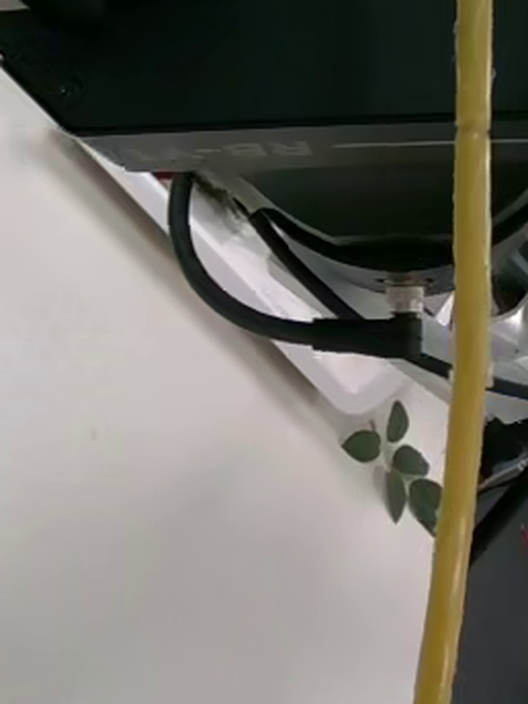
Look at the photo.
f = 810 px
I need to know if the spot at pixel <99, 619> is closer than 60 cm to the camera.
yes
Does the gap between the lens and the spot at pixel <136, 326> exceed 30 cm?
yes
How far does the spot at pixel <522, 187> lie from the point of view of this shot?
15.1 cm
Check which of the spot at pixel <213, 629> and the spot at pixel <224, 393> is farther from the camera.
the spot at pixel <224, 393>
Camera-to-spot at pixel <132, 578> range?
44.9 cm
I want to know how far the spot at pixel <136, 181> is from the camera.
65.8 cm
